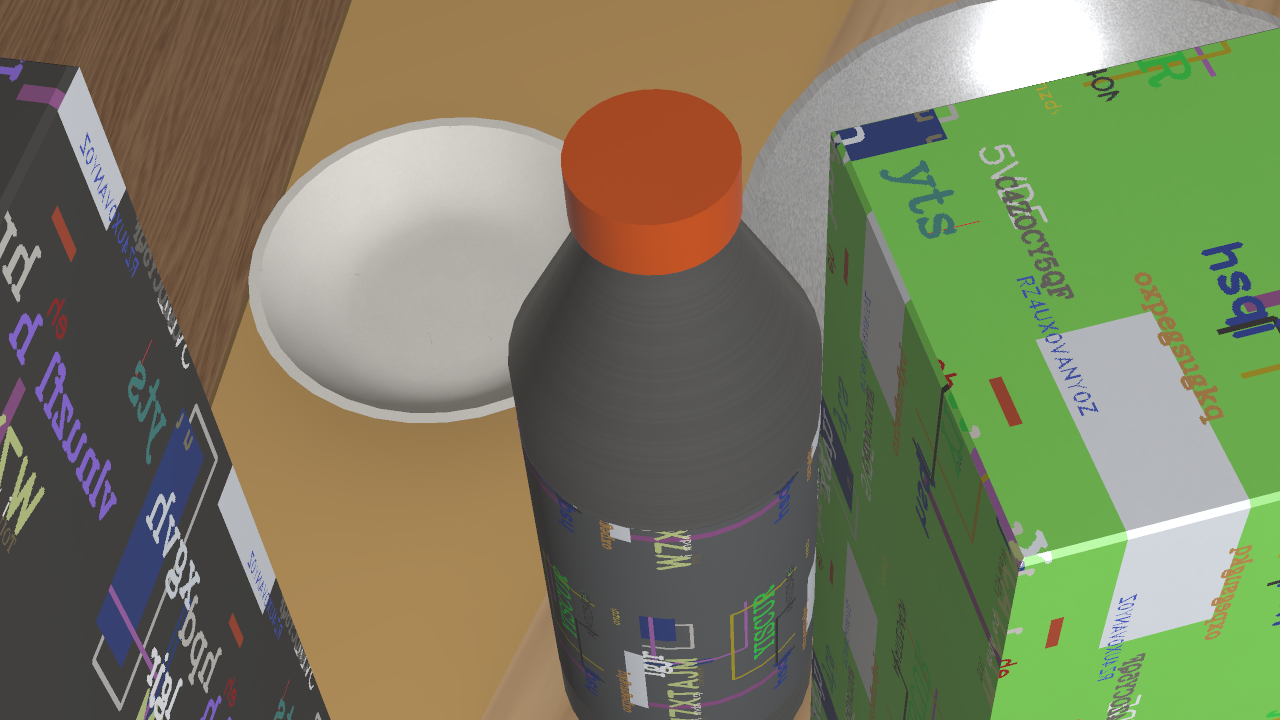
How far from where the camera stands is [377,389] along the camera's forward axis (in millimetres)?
529

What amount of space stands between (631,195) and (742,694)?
5.72 inches

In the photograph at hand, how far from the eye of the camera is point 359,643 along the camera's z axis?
19.45 inches

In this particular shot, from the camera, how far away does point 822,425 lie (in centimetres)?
35.2

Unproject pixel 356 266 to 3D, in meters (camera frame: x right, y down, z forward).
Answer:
(-0.076, -0.025, 0.557)

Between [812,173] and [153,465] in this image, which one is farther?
[812,173]

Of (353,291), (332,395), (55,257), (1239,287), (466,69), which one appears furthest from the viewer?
(466,69)

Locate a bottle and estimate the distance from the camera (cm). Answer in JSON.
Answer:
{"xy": [670, 427], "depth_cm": 36.2}

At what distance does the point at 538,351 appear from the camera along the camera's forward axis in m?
0.371

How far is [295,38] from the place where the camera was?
1.530 m

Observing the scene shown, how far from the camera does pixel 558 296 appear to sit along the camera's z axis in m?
0.364

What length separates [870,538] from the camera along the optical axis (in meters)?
0.335

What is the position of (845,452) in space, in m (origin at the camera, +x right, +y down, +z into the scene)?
(0.034, 0.015, 0.338)

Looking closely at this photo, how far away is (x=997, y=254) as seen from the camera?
0.912 ft

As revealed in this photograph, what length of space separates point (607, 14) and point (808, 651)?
23.2 centimetres

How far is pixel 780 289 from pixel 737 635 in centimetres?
8.4

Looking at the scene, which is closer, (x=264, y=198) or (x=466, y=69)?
(x=466, y=69)

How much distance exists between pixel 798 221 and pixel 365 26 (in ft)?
0.545
